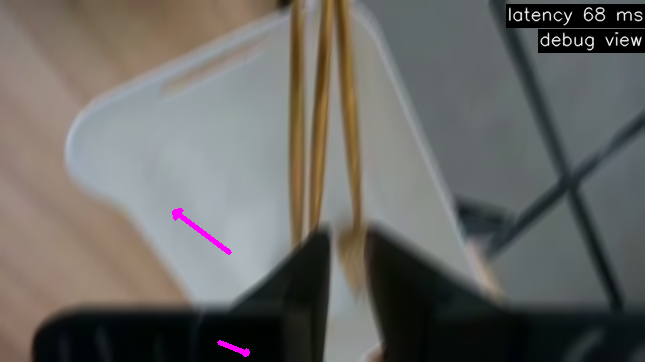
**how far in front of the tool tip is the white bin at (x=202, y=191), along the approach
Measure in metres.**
roughly 0.096 meters

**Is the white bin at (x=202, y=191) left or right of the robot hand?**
left

